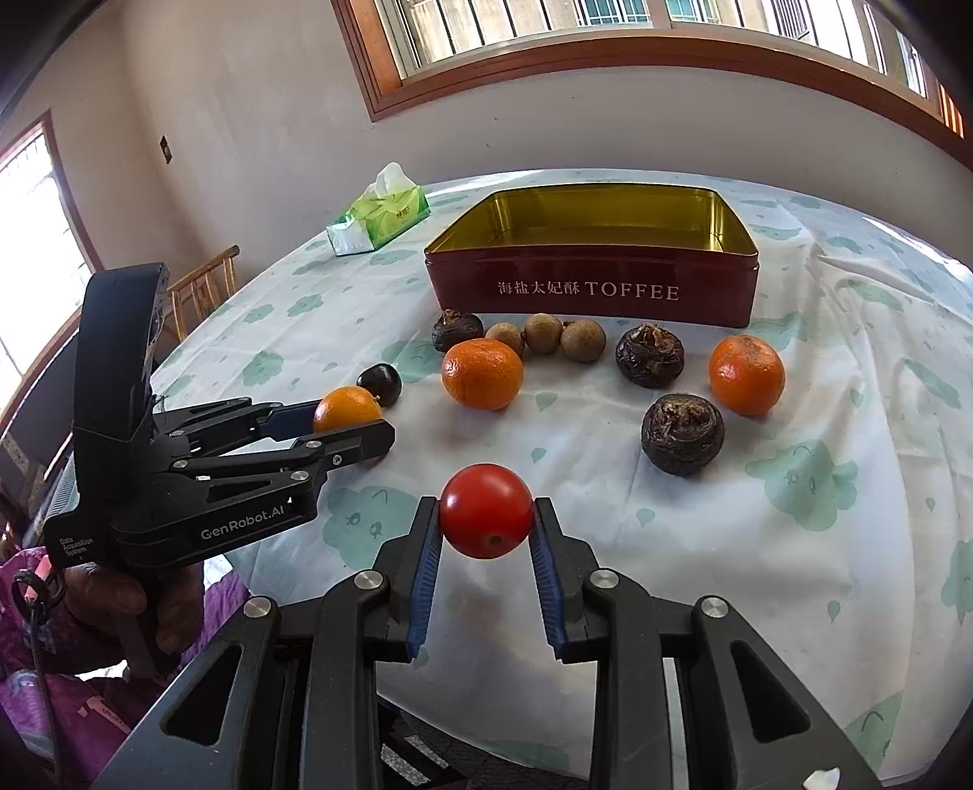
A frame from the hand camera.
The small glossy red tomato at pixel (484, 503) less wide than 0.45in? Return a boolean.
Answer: False
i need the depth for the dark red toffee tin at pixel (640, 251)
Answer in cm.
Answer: Depth: 19.3cm.
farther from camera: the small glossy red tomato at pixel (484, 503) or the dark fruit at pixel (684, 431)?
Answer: The more distant is the dark fruit.
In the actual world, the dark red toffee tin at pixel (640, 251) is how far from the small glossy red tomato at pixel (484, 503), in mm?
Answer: 176mm or so.
